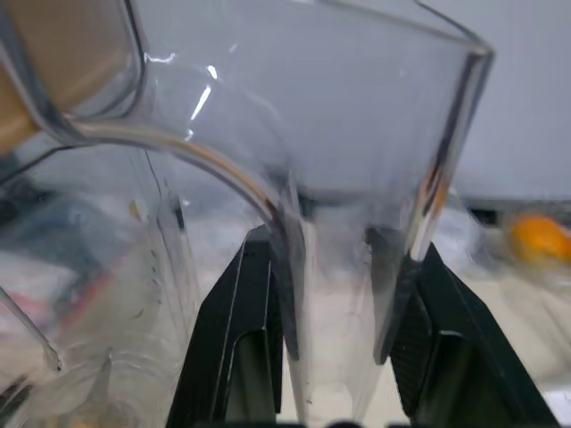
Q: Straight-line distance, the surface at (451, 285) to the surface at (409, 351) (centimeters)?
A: 1.6
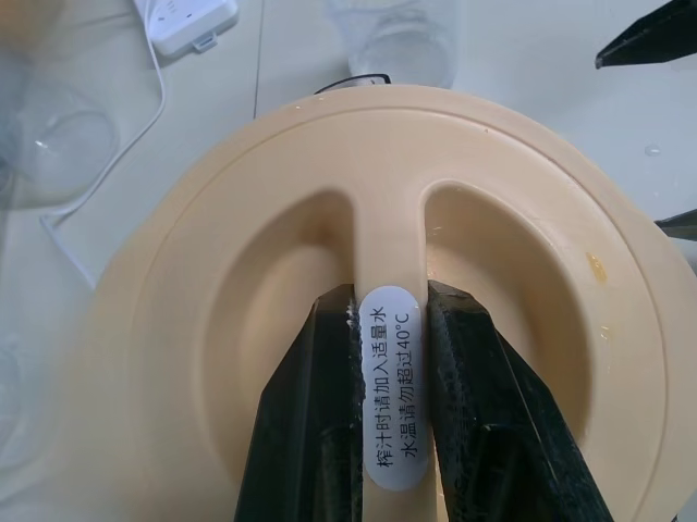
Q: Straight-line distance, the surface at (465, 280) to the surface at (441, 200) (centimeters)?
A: 2.4
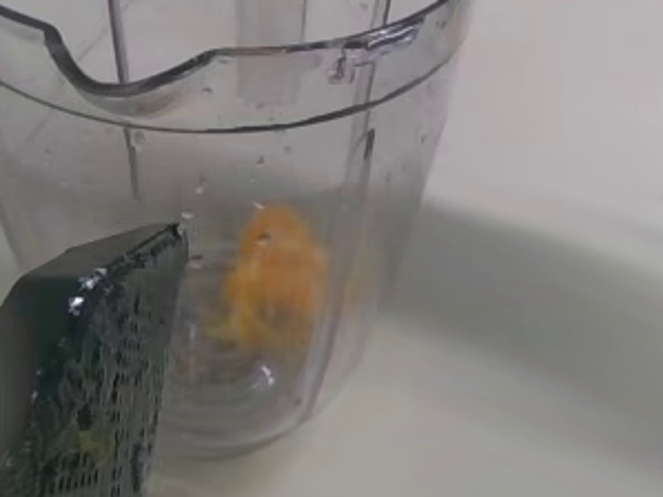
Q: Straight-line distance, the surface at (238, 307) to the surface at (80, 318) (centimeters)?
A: 14.6
